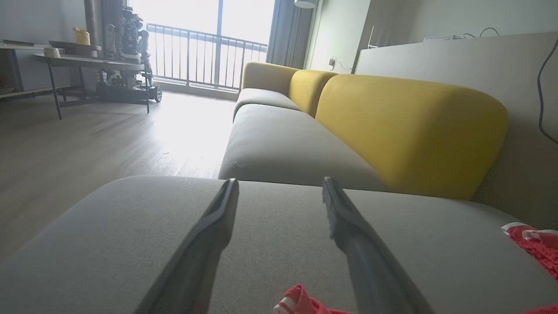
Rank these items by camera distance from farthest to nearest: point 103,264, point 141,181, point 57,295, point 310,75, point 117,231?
point 310,75, point 141,181, point 117,231, point 103,264, point 57,295

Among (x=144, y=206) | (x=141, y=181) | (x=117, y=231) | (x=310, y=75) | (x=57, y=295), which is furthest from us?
(x=310, y=75)

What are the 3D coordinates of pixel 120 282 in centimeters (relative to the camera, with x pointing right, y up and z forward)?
(-18.0, -15.0, 23.5)

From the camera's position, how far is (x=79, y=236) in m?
0.292

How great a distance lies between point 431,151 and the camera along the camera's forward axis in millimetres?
668

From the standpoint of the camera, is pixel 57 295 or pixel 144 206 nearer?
pixel 57 295

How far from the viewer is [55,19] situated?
2.105m

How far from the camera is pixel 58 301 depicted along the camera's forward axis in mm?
206

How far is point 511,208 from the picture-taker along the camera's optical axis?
632 mm

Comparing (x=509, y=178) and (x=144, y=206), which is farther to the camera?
(x=509, y=178)

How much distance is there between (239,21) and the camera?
3.206 meters

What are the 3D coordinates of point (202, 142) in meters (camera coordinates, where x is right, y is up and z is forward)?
(-0.564, 0.066, 1.603)

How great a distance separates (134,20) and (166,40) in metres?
0.870

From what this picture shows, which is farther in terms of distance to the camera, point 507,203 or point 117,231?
point 507,203

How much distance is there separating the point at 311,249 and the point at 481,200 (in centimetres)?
77.8

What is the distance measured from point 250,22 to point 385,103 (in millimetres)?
3071

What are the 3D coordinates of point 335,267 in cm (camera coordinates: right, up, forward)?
(8.0, -16.0, 29.2)

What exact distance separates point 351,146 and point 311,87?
0.845m

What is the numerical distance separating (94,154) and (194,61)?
8.466 feet

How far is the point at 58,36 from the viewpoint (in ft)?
7.153

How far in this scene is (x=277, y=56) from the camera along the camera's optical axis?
3276 mm

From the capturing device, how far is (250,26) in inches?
127.76

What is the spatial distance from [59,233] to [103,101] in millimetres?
2549
